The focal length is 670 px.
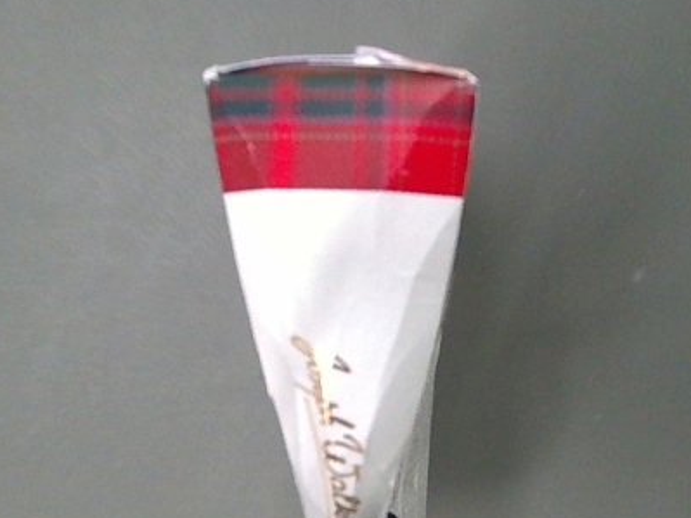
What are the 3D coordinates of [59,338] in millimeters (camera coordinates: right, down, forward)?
(-145, 42, 353)

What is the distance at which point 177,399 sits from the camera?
1.175 feet

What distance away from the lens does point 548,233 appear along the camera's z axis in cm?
35.4

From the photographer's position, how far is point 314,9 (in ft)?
1.112

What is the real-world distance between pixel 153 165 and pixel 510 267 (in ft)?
0.619

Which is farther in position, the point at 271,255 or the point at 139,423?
the point at 139,423

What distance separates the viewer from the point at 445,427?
365 millimetres

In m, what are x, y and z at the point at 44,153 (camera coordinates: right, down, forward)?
(-0.144, -0.050, 0.343)

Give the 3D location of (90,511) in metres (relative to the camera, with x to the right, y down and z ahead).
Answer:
(-0.138, 0.137, 0.363)

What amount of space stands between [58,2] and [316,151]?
10.64 inches

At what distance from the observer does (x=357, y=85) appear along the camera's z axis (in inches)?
4.70

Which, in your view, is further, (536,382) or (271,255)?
(536,382)

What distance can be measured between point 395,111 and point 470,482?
0.980 ft

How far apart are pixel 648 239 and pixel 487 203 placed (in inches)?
3.64

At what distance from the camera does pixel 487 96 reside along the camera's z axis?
34.6cm

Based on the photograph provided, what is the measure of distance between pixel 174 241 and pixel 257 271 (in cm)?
23.9

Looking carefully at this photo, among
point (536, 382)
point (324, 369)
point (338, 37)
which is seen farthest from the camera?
point (536, 382)

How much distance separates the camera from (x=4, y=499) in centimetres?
36.1

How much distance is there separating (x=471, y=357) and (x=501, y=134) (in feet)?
0.390

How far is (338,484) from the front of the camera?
117 mm

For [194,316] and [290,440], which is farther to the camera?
[194,316]

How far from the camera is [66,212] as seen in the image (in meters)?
0.347

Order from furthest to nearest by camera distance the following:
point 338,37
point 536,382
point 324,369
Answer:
point 536,382 > point 338,37 > point 324,369
